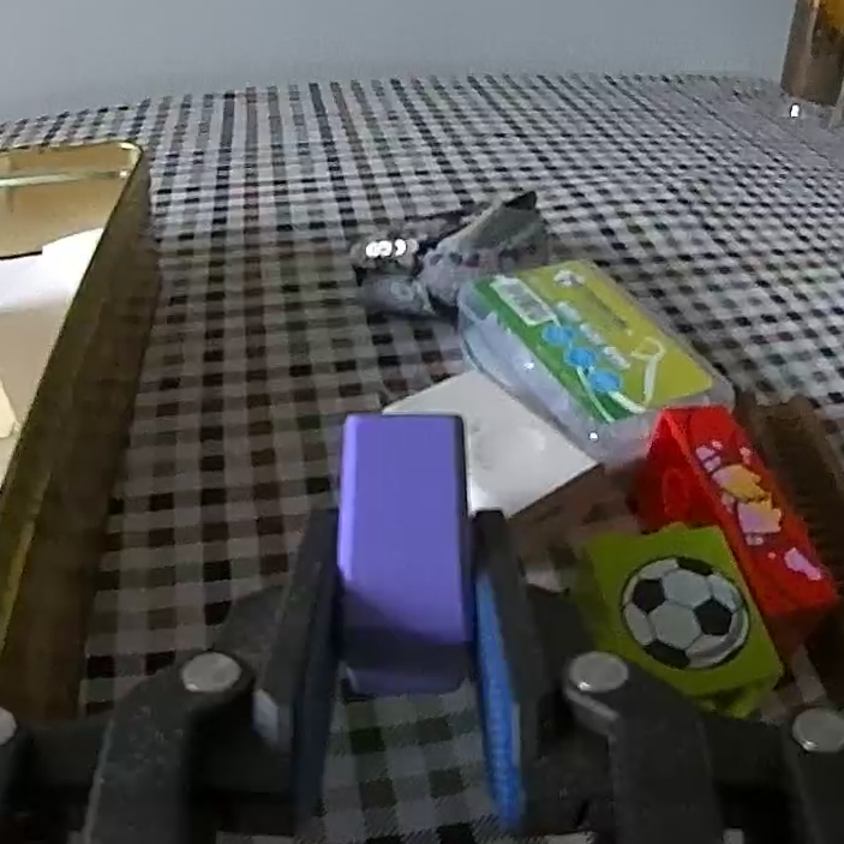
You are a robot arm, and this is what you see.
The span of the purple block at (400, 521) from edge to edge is 1.9 centimeters.
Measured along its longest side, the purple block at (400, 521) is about 4.3 centimeters.
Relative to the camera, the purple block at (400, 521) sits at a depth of 10.4 centimeters.
